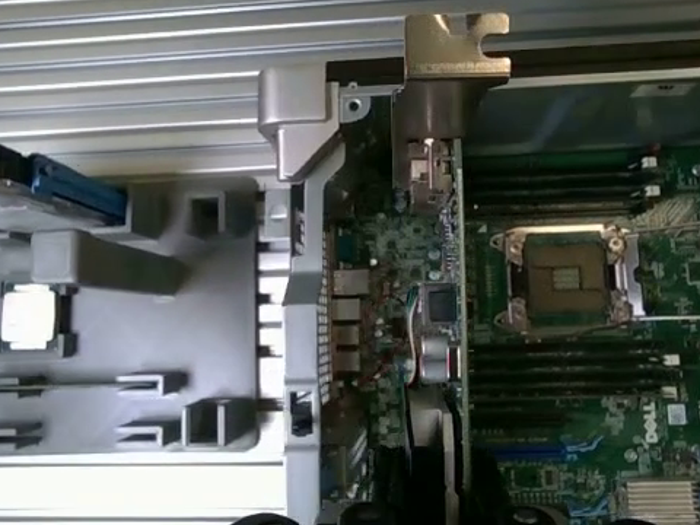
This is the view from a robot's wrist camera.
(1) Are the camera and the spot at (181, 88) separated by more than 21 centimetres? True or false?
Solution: true
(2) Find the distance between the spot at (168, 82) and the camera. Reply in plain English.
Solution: The distance between the lens and the spot at (168, 82) is 48.0 centimetres.
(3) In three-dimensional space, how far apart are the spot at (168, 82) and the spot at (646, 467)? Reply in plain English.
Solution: The distance from the spot at (168, 82) to the spot at (646, 467) is 46.5 centimetres.
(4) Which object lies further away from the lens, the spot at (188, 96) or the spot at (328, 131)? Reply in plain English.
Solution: Comparing how far the spot at (188, 96) and the spot at (328, 131) are from the camera, the farther is the spot at (188, 96).
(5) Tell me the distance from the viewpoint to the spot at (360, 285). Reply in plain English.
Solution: Measured from the camera, the spot at (360, 285) is 38.9 centimetres away.
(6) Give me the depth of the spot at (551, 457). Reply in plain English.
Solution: The camera depth at the spot at (551, 457) is 38.5 centimetres.
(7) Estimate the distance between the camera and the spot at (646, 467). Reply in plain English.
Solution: The picture puts the spot at (646, 467) at a depth of 37.9 centimetres.
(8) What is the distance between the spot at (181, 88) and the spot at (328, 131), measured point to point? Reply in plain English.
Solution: The estimated distance from the spot at (328, 131) to the spot at (181, 88) is 25.0 centimetres.
